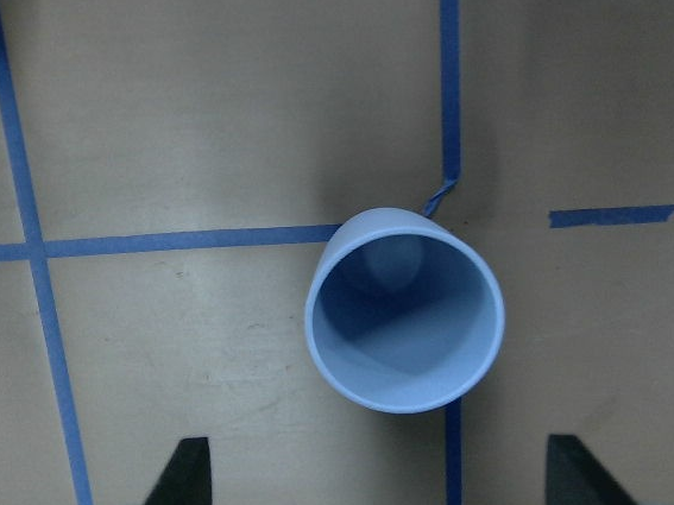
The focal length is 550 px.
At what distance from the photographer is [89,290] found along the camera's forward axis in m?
0.325

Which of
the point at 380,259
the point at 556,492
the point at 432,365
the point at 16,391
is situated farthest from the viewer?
the point at 16,391

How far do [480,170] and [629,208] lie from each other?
0.295ft

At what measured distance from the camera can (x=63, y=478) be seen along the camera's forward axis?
1.174 feet

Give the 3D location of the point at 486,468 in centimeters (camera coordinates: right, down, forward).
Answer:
(9.7, 14.0, 35.9)

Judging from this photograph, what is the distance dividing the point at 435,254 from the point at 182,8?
0.187 meters

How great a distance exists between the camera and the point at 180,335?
0.333 m

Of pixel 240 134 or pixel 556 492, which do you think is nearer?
pixel 556 492

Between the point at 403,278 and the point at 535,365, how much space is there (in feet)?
0.334

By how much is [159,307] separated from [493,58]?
236mm

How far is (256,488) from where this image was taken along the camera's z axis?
0.361 meters

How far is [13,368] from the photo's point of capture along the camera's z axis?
1.106 ft

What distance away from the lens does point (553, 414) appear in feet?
1.144

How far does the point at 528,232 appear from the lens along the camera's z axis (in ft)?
1.043

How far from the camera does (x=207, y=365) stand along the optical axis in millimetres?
338

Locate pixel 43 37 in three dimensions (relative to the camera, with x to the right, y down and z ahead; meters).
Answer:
(-0.155, -0.113, 0.288)

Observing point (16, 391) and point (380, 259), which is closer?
point (380, 259)

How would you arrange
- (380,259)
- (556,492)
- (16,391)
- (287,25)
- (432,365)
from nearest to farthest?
(556,492) → (432,365) → (287,25) → (380,259) → (16,391)

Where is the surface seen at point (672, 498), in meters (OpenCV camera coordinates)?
(0.223, 0.164, 0.366)

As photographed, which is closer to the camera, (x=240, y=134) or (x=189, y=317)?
(x=240, y=134)

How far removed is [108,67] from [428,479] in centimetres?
31.4

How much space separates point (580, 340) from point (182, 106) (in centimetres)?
27.1

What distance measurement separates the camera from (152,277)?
32.3cm
